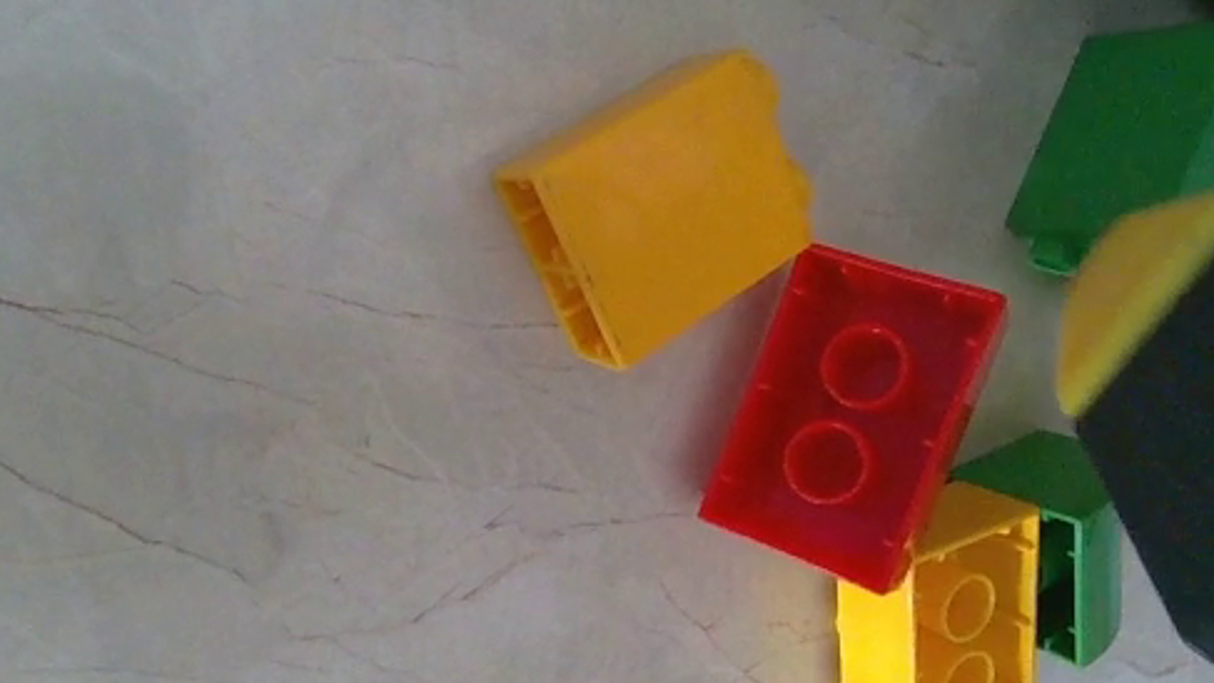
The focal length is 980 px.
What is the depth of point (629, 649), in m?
0.17
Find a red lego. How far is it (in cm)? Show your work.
Position in the image: (863, 392)
Edges: (797, 556), (909, 270)
Size in pixels = √((909 − 797)² + (556 − 270)²) = 307 px
Physical size ≈ 4.7 cm
Depth = focal length × physical size ÷ size in pixels = 980 × 4.7 ÷ 307 = 15.0 cm
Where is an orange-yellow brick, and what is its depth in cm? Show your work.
Position in the image: (936, 654)
Edges: (838, 630), (1033, 630)
Size in pixels = 1033 − 838 = 195 px
Physical size ≈ 3.7 cm
Depth = focal length × physical size ÷ size in pixels = 980 × 3.7 ÷ 195 = 18.6 cm
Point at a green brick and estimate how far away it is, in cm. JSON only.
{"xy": [1200, 105], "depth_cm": 16.0}
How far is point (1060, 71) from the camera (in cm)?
18.3
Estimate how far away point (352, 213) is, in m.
0.13
